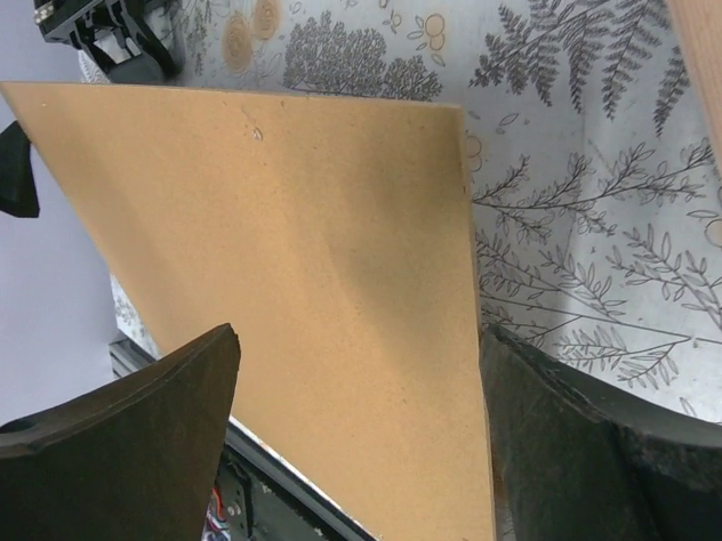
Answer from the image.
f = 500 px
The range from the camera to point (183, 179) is 10.0 inches.
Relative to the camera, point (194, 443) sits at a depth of 4.3 inches.
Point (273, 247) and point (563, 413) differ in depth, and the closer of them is point (563, 413).
